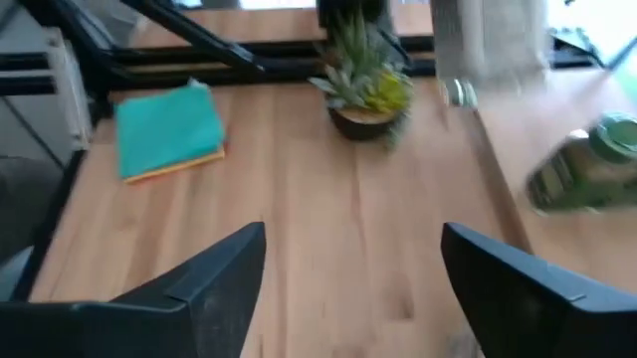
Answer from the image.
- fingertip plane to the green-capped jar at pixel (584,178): 6 inches
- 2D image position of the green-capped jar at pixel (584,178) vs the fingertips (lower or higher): higher
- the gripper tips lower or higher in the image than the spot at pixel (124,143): lower
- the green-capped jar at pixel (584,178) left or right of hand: right
